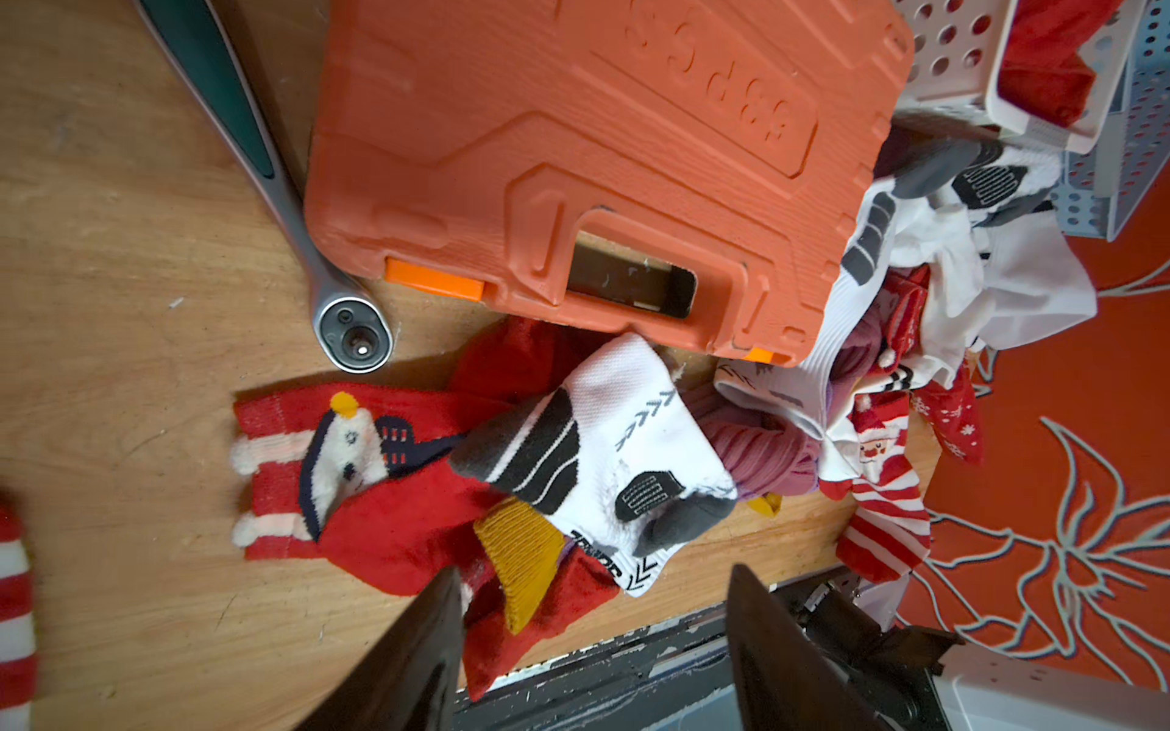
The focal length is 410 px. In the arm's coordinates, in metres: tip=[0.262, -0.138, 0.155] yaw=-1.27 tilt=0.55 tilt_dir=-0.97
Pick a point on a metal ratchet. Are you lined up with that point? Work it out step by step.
Metal ratchet: pixel (351, 328)
Going straight down, the gripper lands at: (464, 398)
Gap right in the picture ≈ -0.041 m
Gap up in the picture ≈ 0.035 m
Picture right, in the arm's axes = (cos(yaw), sin(yaw)) = (cos(-1.27), sin(-1.27)) = (0.296, -0.955)
Picture up, in the arm's axes = (-sin(yaw), cos(yaw)) = (0.955, 0.296)
Move = gap right × picture right + gap up × picture up = -0.041 × (0.296, -0.955) + 0.035 × (0.955, 0.296) = (0.021, 0.050) m
Goal = tip + move = (0.262, -0.138) + (0.021, 0.050) = (0.283, -0.088) m
Length of the move = √(0.021² + 0.050²) = 0.054 m
Lined up (within 0.02 m)? 0.054 ≥ 0.02, so no
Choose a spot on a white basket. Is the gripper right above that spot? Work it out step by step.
White basket: pixel (960, 28)
Going straight down, the gripper lands at: (464, 398)
Gap right in the picture ≈ 0.280 m
Gap up in the picture ≈ 0.170 m
Picture right, in the arm's axes = (cos(yaw), sin(yaw)) = (cos(-1.27), sin(-1.27)) = (0.296, -0.955)
Picture up, in the arm's axes = (-sin(yaw), cos(yaw)) = (0.955, 0.296)
Move = gap right × picture right + gap up × picture up = 0.280 × (0.296, -0.955) + 0.170 × (0.955, 0.296) = (0.245, -0.217) m
Goal = tip + move = (0.262, -0.138) + (0.245, -0.217) = (0.507, -0.355) m
Length of the move = √(0.245² + (-0.217)²) = 0.327 m
Lined up (within 0.02 m)? 0.327 ≥ 0.02, so no
